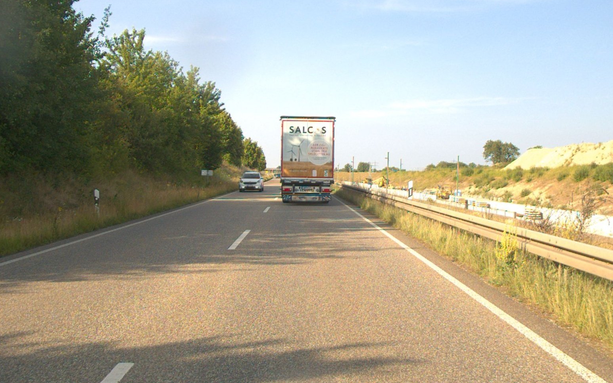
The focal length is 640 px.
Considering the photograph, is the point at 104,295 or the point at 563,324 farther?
the point at 104,295

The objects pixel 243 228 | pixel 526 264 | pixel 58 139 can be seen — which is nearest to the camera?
pixel 526 264

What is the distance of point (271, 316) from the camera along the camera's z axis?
7041 millimetres

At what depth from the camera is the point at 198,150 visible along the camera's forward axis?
65.4 m

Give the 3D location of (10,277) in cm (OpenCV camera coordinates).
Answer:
(-443, 123, 970)

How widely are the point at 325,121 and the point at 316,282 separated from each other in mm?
20970

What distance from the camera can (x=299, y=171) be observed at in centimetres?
2969

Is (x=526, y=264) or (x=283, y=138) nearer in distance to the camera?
(x=526, y=264)

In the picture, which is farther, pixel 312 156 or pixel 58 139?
pixel 312 156

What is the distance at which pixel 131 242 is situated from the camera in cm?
1446

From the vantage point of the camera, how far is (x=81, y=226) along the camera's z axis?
16.5m

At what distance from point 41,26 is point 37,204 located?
6103mm

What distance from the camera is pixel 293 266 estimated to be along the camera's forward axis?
10758 millimetres

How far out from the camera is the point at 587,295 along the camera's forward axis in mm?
6818

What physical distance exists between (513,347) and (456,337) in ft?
1.91

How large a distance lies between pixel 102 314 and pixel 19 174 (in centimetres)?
1687

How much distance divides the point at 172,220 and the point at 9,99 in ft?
19.8

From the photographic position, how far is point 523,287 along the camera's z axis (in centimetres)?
823

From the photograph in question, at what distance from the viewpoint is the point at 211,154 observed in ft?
224

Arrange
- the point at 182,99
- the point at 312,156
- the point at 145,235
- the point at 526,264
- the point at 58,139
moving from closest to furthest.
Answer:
the point at 526,264
the point at 145,235
the point at 58,139
the point at 312,156
the point at 182,99

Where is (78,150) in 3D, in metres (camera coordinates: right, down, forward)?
(-9.85, -1.72, 27.83)

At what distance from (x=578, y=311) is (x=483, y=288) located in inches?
82.3

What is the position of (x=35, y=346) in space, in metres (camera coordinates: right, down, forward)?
(-2.41, 1.31, 5.77)
